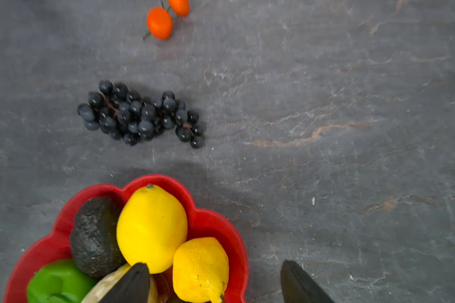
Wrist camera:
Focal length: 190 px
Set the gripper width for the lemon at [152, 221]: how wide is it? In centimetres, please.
The physical width of the lemon at [152, 221] comes out to 6.4 cm.
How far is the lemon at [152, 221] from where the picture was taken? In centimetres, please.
The distance from the camera to the lemon at [152, 221] is 17.6 cm.
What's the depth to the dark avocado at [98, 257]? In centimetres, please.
From where the picture was taken, the dark avocado at [98, 257] is about 18.7 cm away.
